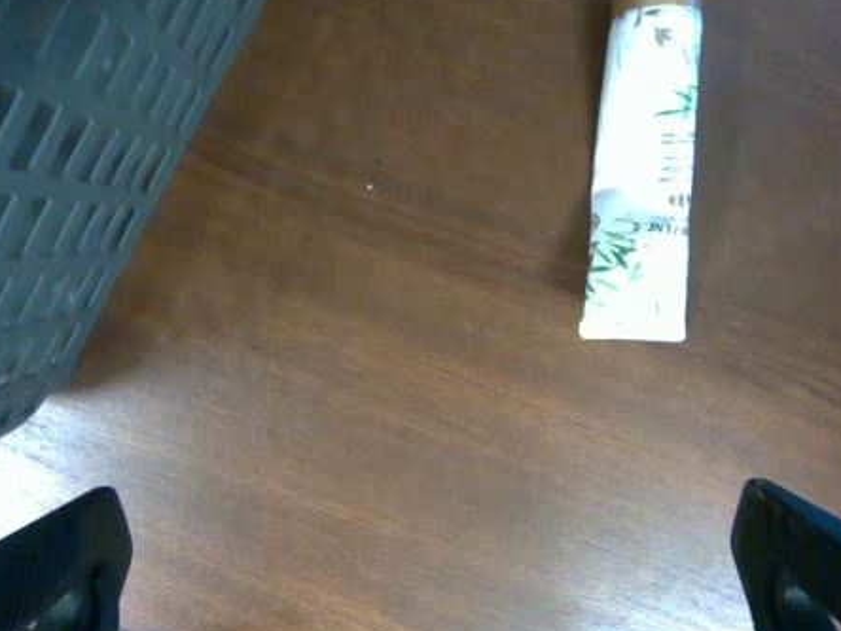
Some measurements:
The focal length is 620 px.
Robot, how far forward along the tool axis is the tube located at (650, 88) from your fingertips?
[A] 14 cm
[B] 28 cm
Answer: [B] 28 cm
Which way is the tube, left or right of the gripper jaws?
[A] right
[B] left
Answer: [A] right
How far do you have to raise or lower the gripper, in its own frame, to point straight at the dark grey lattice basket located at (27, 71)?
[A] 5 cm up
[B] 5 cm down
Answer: [A] 5 cm up
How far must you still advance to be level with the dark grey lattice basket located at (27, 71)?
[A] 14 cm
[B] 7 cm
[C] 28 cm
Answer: [A] 14 cm
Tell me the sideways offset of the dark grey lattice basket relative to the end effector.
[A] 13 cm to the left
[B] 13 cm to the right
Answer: [A] 13 cm to the left
